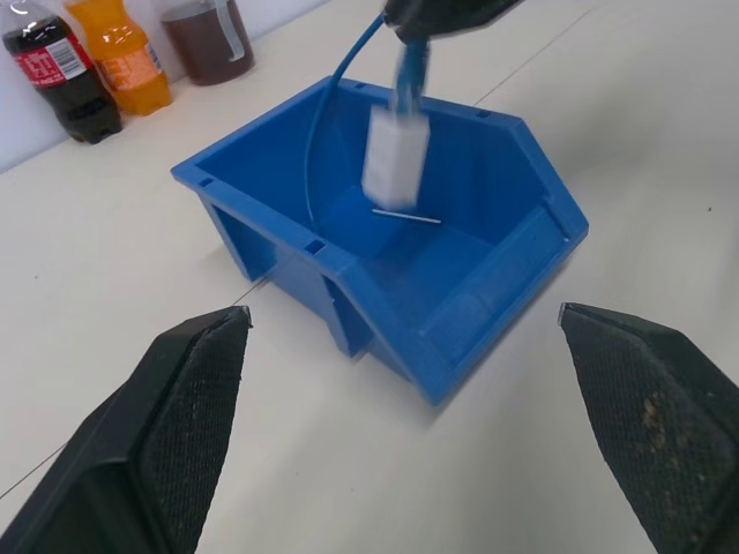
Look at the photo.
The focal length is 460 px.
| camera range to the bin at (497, 289) | 8 inches |
